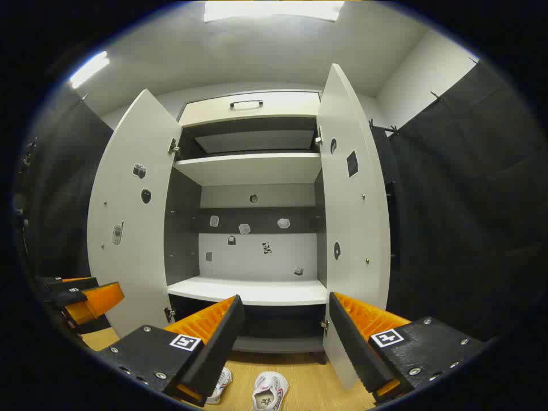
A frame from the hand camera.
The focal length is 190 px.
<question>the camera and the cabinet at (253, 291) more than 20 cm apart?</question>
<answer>Yes</answer>
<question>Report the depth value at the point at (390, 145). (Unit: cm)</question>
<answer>96.2</answer>
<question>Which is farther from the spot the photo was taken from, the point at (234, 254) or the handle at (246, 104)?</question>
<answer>point at (234, 254)</answer>
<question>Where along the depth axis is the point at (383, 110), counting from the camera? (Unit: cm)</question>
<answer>151.3</answer>
